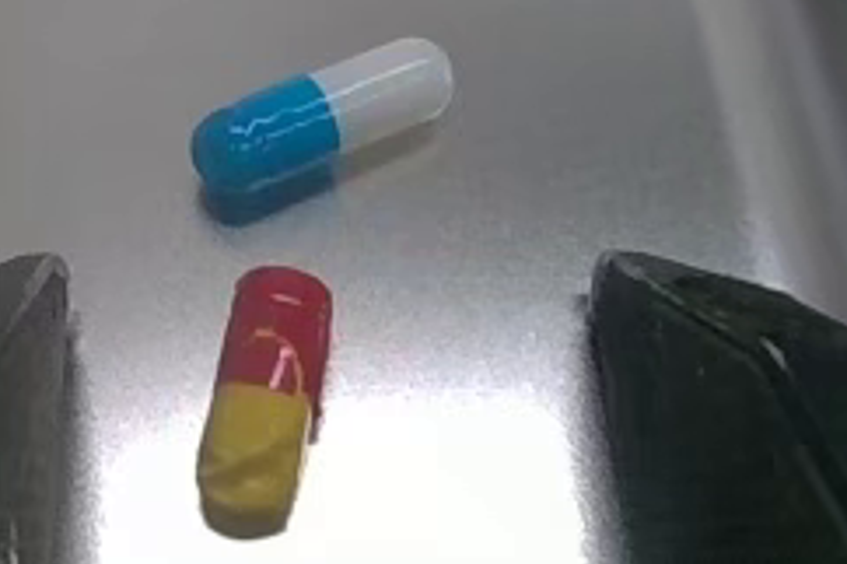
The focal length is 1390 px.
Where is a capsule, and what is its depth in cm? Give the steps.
Pixel: (295, 127)
Edge pixels: (193, 165), (448, 67)
Apparent span = √((448 - 193)² + (165 - 67)²) = 273 px
Physical span ≈ 2.3 cm
Distance = focal length · physical span / apparent span = 1390 · 2.3 / 273 = 11.7 cm
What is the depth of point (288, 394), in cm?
9.8
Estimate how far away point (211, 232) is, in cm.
11.3
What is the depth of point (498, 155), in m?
0.113
